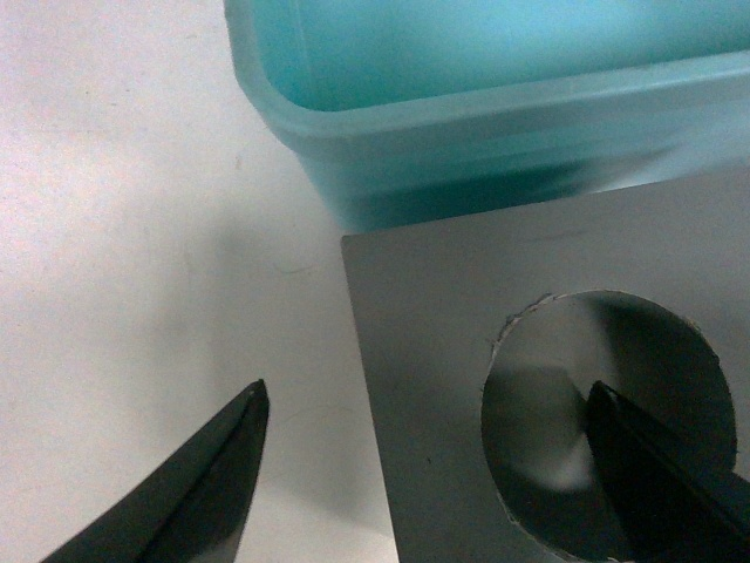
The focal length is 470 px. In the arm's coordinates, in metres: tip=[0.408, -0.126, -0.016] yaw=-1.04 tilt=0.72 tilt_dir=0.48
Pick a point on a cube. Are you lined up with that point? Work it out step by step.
Cube: pixel (434, 351)
Where the gripper would land if lowered vertically: (415, 386)
Error right in the image ≈ 0.002 m
Error up in the image ≈ 0.007 m
Image right, in the arm's axes = (cos(yaw), sin(yaw)) = (cos(-1.04), sin(-1.04)) = (0.506, -0.862)
Image up, in the arm's axes = (-sin(yaw), cos(yaw)) = (0.862, 0.506)
Move = error right * image right + error up * image up = 0.002 * (0.506, -0.862) + 0.007 * (0.862, 0.506) = (0.007, 0.002) m
Goal = tip + move = (0.408, -0.126) + (0.007, 0.002) = (0.415, -0.124) m
Length of the move = sqrt(0.007^2 + 0.002^2) = 0.007 m
Lined up (within 0.02 m)? 0.007 < 0.02, so yes
